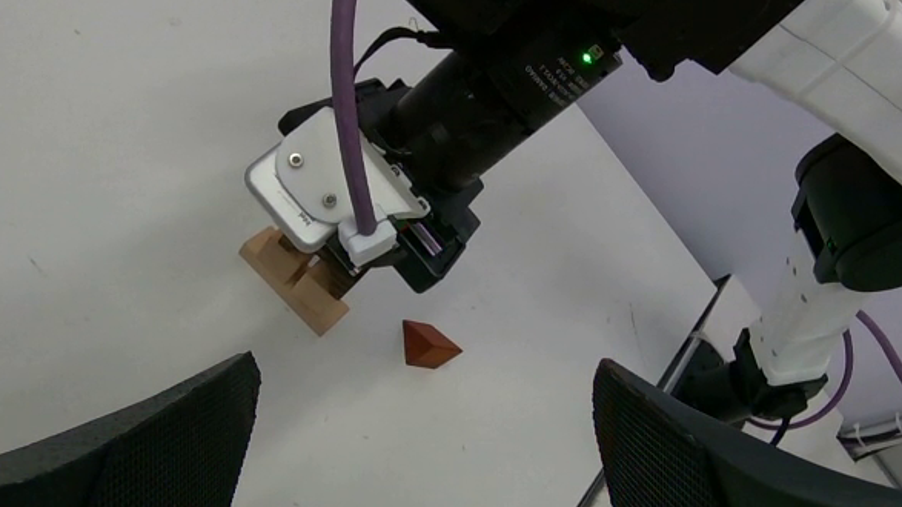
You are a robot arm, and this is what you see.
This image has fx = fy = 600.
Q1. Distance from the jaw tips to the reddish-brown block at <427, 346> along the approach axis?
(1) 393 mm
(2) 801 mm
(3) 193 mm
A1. 3

